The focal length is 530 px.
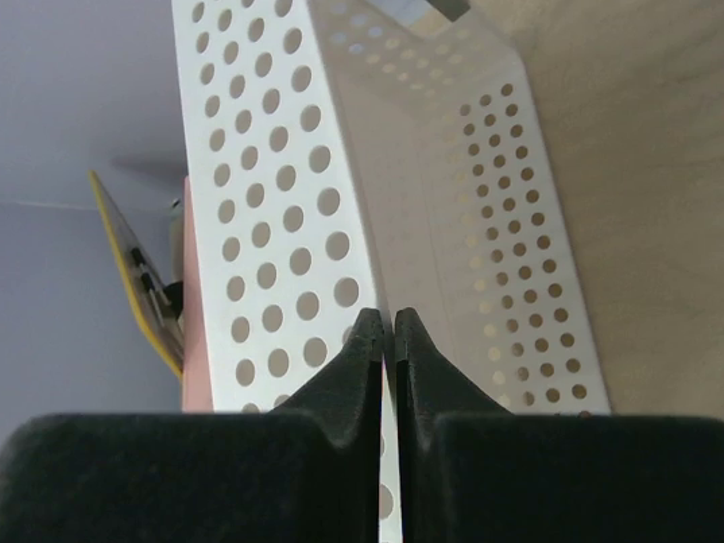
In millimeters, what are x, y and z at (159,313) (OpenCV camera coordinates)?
(-227, 47, 612)

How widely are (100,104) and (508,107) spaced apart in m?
0.44

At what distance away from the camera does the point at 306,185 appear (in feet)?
0.56

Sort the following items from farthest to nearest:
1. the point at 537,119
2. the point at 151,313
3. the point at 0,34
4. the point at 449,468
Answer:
the point at 151,313 → the point at 0,34 → the point at 537,119 → the point at 449,468

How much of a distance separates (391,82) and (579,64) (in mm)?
117

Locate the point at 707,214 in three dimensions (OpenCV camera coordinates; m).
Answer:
(0.170, -0.028, 0.248)

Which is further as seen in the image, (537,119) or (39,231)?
(39,231)

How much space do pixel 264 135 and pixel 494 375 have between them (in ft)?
0.68

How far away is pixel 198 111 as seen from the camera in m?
0.21

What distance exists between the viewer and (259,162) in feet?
0.61

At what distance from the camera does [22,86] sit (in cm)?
52.3

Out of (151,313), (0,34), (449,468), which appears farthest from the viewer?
(151,313)

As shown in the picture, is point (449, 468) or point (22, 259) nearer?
point (449, 468)

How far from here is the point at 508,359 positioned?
0.32m

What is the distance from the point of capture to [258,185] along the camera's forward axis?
188 millimetres

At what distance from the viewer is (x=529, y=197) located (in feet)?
1.05

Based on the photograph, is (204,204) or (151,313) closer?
(204,204)

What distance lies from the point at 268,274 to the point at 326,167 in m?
0.04

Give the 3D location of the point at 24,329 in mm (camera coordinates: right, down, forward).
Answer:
(-476, 82, 774)

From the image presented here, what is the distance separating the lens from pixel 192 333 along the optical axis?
0.57 m

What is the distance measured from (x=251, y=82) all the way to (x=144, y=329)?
0.39 meters

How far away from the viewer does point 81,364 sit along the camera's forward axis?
80.4cm

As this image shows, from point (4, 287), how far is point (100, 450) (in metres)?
0.88
